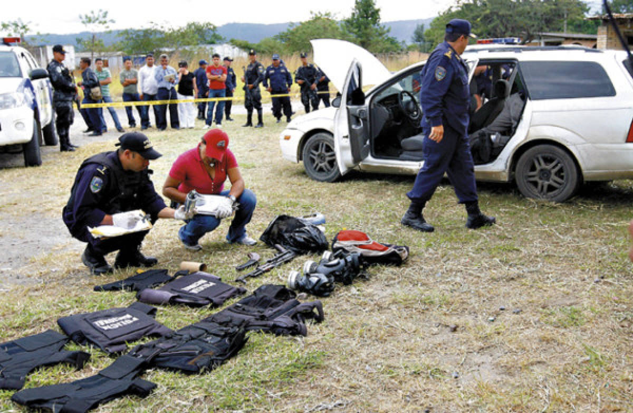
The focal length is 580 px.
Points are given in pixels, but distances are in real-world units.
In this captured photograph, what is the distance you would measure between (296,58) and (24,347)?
32.3m

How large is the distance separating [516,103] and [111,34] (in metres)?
40.5

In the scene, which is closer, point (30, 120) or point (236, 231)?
point (236, 231)

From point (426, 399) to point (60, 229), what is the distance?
4.91 metres

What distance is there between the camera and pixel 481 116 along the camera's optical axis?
7410 millimetres

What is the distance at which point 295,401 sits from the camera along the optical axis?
3.06 metres

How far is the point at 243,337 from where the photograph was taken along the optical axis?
3584 millimetres

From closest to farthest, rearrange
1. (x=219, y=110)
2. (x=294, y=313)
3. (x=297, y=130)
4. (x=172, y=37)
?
1. (x=294, y=313)
2. (x=297, y=130)
3. (x=219, y=110)
4. (x=172, y=37)

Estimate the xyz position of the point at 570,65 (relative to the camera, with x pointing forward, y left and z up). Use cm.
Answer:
(643, -279, 155)

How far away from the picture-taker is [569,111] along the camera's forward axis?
6297 mm

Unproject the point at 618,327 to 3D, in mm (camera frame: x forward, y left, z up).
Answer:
(3734, -1929, -773)

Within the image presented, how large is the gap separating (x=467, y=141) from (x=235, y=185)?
233 cm

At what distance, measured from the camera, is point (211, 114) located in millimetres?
15711

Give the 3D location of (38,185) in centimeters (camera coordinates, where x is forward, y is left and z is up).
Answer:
(866, 411, 31)

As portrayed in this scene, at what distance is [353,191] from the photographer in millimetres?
7648

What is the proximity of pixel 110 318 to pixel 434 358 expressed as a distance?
6.98 ft

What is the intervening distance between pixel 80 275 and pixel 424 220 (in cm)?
341

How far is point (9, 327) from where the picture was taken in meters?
3.98

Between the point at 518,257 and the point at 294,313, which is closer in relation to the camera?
the point at 294,313

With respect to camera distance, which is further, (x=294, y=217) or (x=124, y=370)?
(x=294, y=217)

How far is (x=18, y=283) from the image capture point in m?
4.93

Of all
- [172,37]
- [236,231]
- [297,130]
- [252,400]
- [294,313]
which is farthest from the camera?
[172,37]

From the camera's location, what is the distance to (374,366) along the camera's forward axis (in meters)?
3.38
